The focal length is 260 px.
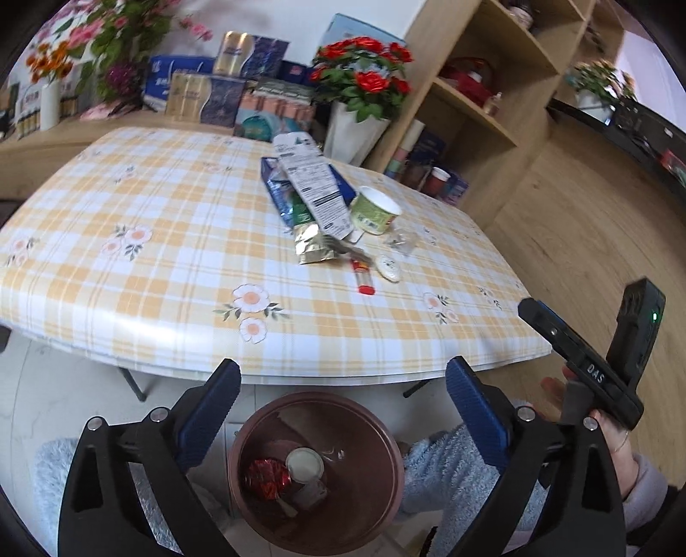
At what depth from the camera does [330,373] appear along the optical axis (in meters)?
0.258

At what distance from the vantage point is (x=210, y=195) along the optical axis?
13.92 inches

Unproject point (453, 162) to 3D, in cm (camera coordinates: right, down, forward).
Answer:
(48.4, -52.7, 97.7)

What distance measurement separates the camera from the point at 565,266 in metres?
0.610

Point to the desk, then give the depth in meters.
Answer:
[129, 266], 0.217 meters

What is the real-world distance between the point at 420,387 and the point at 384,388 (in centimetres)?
15.8

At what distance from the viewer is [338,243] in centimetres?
32.6

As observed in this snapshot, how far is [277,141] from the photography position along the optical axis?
0.294 metres

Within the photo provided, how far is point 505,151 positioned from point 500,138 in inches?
2.61

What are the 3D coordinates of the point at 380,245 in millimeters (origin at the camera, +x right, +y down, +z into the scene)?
(66, -66, 440)

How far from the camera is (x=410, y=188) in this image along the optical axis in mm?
850

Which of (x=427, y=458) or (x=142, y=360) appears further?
(x=427, y=458)

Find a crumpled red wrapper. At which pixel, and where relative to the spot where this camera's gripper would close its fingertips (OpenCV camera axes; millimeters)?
(267, 478), offset (-147, 352, 278)

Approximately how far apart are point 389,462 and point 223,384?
0.380 m

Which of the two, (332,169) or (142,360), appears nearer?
(142,360)

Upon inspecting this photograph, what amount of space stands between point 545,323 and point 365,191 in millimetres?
373

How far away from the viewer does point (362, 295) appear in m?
0.335

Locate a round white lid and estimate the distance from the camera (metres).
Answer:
[305,466], 0.468 metres

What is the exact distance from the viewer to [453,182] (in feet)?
2.935

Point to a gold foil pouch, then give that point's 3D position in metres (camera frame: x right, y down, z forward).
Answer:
[313,247], at (-0.034, -0.047, 0.322)

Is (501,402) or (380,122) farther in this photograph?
(380,122)
